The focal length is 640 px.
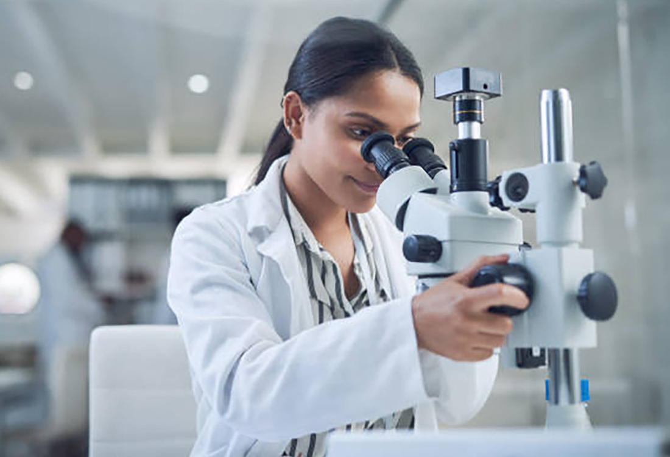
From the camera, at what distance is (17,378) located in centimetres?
285

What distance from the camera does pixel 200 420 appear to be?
1.16 m

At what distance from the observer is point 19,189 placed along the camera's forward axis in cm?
309

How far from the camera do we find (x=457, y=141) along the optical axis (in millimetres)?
709

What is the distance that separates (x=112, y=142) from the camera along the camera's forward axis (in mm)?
3605

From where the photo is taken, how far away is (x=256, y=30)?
142 inches

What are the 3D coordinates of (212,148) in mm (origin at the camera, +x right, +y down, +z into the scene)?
(-719, -468, 3785)

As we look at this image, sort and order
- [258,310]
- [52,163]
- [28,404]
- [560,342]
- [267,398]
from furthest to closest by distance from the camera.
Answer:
[52,163]
[28,404]
[258,310]
[267,398]
[560,342]

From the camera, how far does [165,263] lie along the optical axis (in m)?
3.31

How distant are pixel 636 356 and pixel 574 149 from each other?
9.48 feet

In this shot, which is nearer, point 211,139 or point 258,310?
point 258,310

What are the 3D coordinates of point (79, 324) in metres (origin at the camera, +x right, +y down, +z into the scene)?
(-1.15, 0.43, 2.90)

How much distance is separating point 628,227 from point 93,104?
115 inches

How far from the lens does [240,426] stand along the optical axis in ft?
2.69

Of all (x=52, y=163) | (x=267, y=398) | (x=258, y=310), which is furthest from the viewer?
(x=52, y=163)

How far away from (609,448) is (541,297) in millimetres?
220

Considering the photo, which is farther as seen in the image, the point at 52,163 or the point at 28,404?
the point at 52,163

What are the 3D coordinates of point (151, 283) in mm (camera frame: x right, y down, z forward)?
(-947, 281, 3312)

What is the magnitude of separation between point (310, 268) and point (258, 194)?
0.55 feet

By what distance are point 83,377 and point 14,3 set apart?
199cm

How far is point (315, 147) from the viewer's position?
111 centimetres

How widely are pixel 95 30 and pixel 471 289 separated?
3.34m

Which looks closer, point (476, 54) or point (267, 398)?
point (267, 398)
